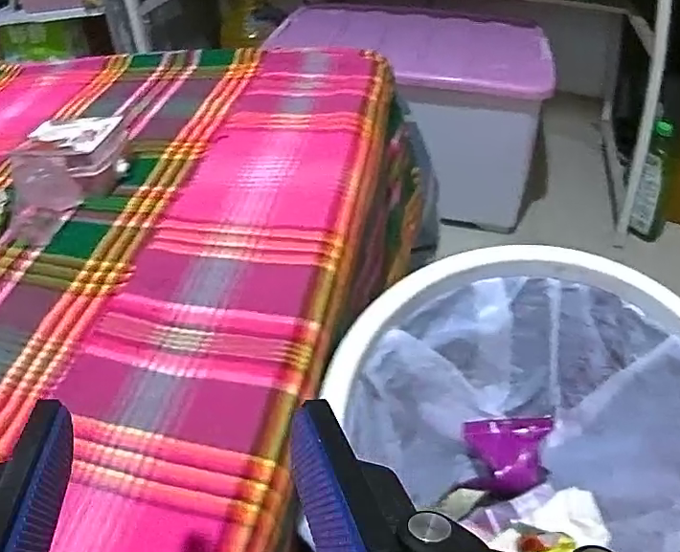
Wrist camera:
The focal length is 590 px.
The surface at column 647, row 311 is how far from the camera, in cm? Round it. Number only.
33
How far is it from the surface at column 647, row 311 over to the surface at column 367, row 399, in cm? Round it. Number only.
18
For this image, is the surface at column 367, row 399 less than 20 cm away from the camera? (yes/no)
no
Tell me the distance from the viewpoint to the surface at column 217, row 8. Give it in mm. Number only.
1385
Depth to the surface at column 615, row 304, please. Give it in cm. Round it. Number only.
34
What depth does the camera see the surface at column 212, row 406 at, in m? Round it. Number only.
0.24
